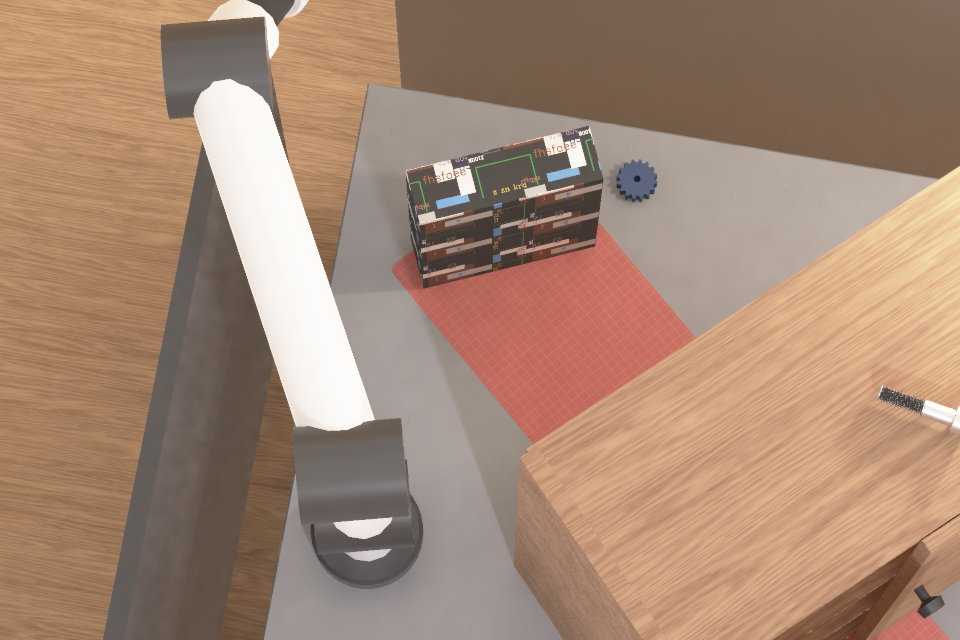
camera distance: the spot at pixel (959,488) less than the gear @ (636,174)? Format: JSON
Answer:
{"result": true}
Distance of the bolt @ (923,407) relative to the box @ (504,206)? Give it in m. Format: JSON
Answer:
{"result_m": 0.58}
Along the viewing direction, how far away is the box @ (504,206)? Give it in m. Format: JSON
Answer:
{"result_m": 3.60}
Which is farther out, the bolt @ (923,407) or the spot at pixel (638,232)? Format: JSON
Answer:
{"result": "spot at pixel (638,232)"}
